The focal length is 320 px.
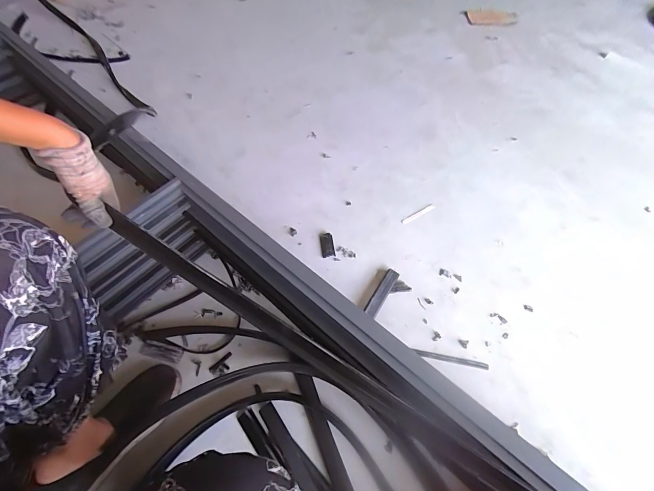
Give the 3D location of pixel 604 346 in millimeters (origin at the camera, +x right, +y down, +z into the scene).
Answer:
(602, 218, 685)

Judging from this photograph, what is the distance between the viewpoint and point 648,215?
864mm

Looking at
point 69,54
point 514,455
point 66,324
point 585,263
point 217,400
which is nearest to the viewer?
point 66,324

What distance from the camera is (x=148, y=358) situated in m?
0.697

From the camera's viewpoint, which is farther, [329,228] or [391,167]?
[391,167]

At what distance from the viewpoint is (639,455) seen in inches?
22.93

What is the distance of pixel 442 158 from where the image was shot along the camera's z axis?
0.959 metres

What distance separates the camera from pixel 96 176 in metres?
0.429

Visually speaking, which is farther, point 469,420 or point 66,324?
point 469,420

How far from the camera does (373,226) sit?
2.767 ft

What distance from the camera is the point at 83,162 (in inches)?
16.01

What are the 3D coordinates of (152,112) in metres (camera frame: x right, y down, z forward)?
(-0.513, -0.391, 0.929)

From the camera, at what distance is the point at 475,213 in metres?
0.862

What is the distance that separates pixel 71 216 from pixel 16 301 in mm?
231

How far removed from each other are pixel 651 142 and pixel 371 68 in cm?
96.8

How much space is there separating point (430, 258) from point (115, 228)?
0.660 metres

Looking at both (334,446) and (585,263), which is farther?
(585,263)

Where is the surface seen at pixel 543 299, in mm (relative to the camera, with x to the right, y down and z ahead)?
(506, 126, 737)

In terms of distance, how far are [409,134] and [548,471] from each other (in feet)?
2.966

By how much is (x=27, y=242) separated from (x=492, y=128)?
3.895ft

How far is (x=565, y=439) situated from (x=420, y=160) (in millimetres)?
745

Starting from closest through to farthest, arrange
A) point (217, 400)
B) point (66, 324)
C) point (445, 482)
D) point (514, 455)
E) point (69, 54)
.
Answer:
point (66, 324)
point (514, 455)
point (445, 482)
point (217, 400)
point (69, 54)

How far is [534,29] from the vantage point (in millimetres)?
1383
